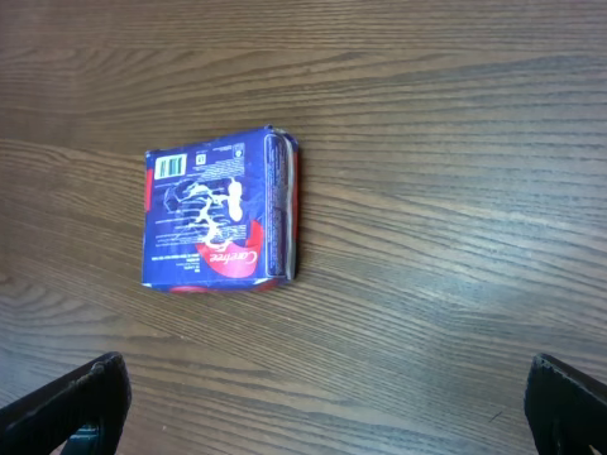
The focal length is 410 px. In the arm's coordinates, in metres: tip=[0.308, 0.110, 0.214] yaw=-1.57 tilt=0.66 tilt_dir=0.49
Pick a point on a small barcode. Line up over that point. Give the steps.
Small barcode: at (171, 166)
Spot straight below the gripper: (430, 315)
Gap right in the image ≈ -0.200 m
Gap up in the image ≈ 0.117 m
Image right, in the arm's axes = (cos(yaw), sin(yaw)) = (cos(-1.57), sin(-1.57)) = (0.001, -1.000)
Image up, in the arm's axes = (-sin(yaw), cos(yaw)) = (1.000, 0.001)
Move = gap right × image right + gap up × image up = -0.200 × (0.001, -1.000) + 0.117 × (1.000, 0.001) = (0.117, 0.200) m
Goal = tip + move = (0.308, 0.110) + (0.117, 0.200) = (0.425, 0.310) m
Length of the move = √(0.117² + 0.200²) = 0.232 m
Lined up before the move (within 0.02 m)? 0.232 ≥ 0.02, so no
